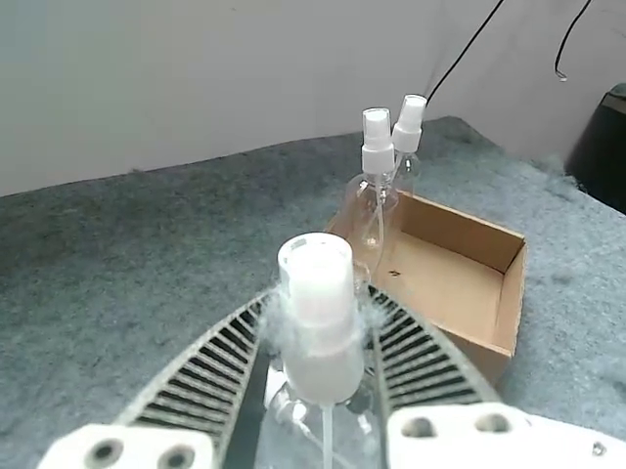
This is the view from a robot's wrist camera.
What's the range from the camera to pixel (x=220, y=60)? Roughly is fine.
44 cm
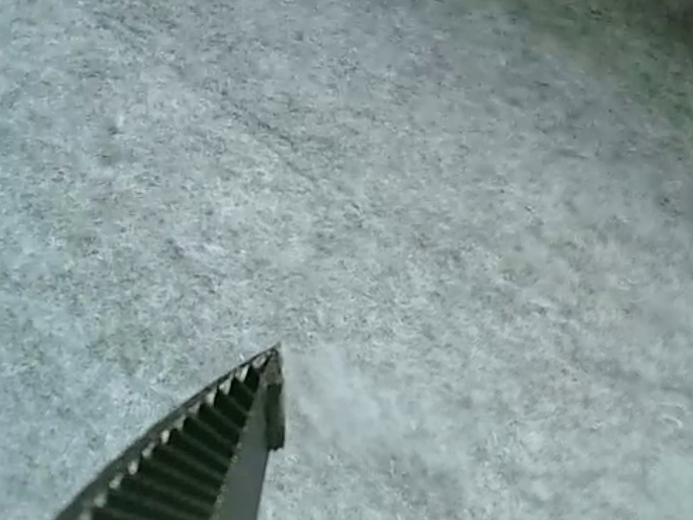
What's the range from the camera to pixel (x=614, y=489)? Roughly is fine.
20 cm
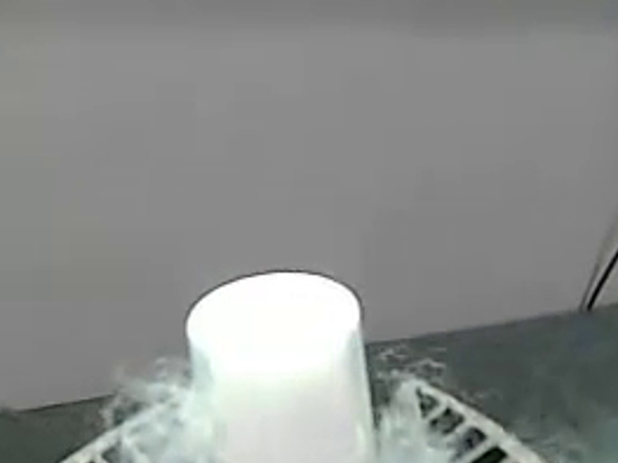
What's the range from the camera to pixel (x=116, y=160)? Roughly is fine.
51 cm
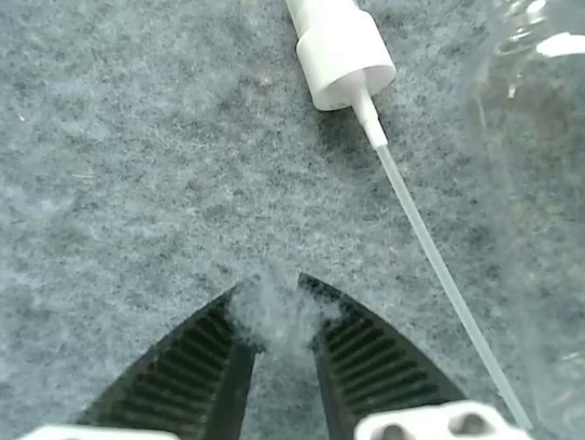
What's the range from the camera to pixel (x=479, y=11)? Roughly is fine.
14 cm
